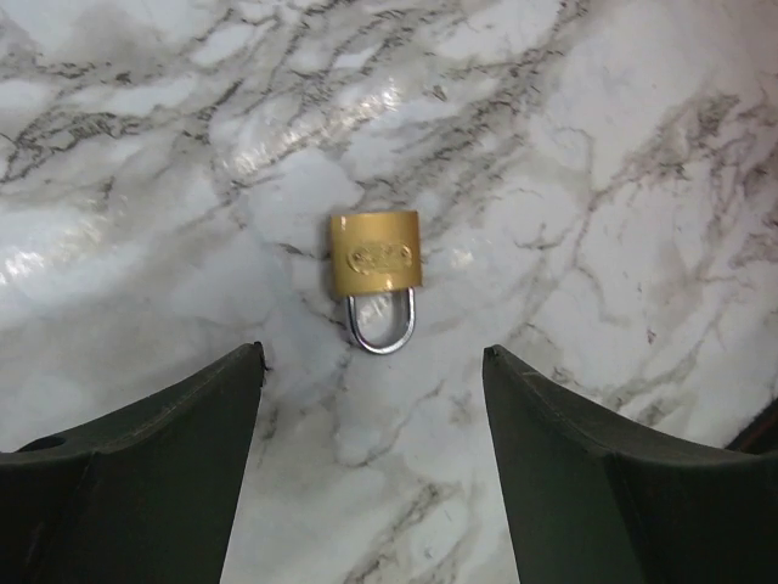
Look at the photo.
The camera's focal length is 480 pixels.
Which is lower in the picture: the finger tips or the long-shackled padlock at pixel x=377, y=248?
the finger tips
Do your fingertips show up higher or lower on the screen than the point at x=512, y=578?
higher
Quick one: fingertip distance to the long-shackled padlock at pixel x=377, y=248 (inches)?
2.0
